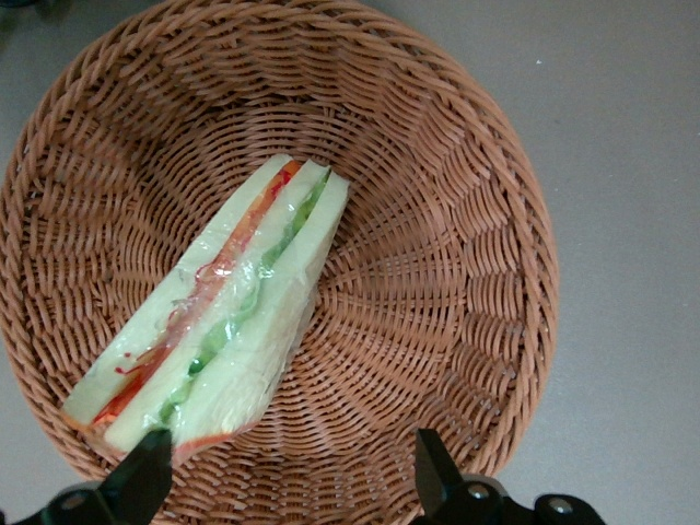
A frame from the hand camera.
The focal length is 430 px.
1. Of the two, point (318, 350) and point (234, 217), which one is farther back?
point (318, 350)
2. What's the distance from my viewpoint to point (126, 187), in mm? Just the number.
254
3. Camera-to-point (100, 288) range, in mm? Just the number.
262
4. How distant is point (126, 187) from point (100, 288), in mm? Just the number.
65
5. Let me check the distance from point (318, 350) to point (347, 315). Use mm. Just the number.
27
6. If you stretched a string from point (84, 244) straight to point (234, 217), how long would it be, in mm? Just the number.
131
7. Say the depth of point (84, 244). Use mm. Just the number.
252
8. Compute the depth of point (347, 315) in camera coordinates. Use mm. Just the number.
245
